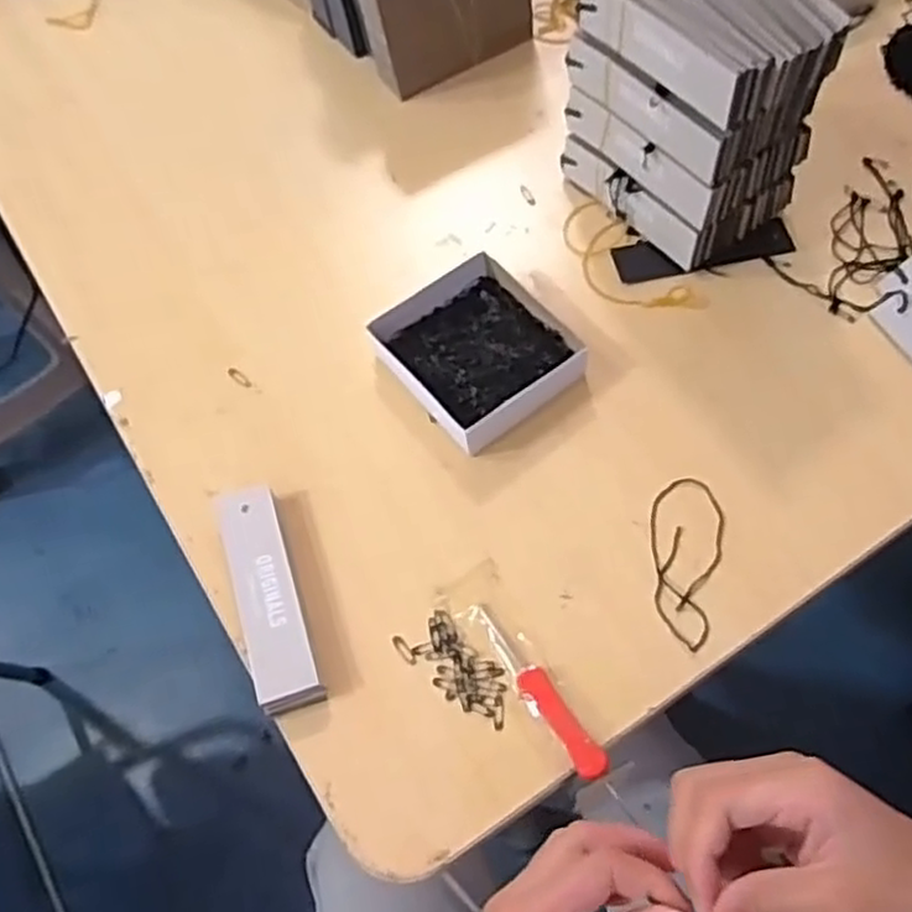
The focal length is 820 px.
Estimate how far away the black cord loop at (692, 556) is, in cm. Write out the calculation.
Edges: (691, 477), (691, 654)
Real size parallel to the image plane ≈ 10.2 cm
Size in pixels = 654 - 477 = 177 px
Distance from the camera = focal length · real size / size in pixels = 820 · 10.2 / 177 = 47.3 cm
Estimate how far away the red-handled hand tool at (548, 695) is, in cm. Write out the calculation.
Edges: (477, 606), (602, 778)
Real size parallel to the image plane ≈ 11.3 cm
Size in pixels = √((602 - 477)² + (778 - 606)²) = 213 px
Distance from the camera = focal length · real size / size in pixels = 820 · 11.3 / 213 = 43.5 cm
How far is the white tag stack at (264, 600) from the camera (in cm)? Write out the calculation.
Edges: (234, 493), (293, 709)
Real size parallel to the image plane ≈ 12.3 cm
Size in pixels = √((293 - 234)² + (709 - 493)²) = 224 px
Distance from the camera = focal length · real size / size in pixels = 820 · 12.3 / 224 = 45.0 cm
